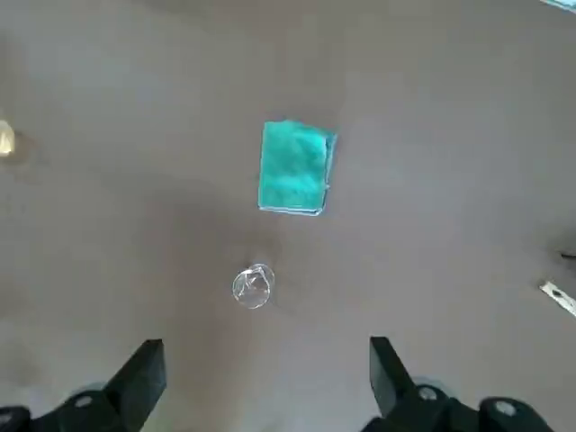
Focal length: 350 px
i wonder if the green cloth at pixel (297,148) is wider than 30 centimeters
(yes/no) no
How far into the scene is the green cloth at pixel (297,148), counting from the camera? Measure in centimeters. It's 56.5 centimeters away.
